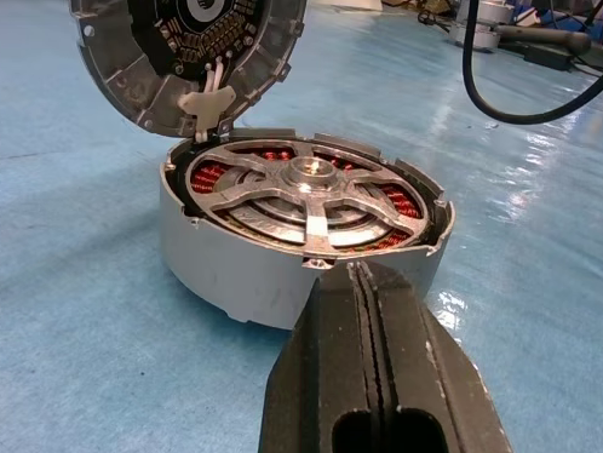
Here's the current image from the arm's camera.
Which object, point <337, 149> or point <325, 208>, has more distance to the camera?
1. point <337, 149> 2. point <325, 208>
1.

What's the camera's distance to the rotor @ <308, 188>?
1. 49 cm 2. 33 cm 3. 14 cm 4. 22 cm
3.

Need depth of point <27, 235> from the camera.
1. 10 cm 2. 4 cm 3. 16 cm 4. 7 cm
3.

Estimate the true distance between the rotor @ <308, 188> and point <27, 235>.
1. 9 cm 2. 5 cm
1.

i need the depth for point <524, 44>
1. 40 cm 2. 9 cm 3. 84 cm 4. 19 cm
3.

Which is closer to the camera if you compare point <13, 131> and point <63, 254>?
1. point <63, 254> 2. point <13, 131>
1.

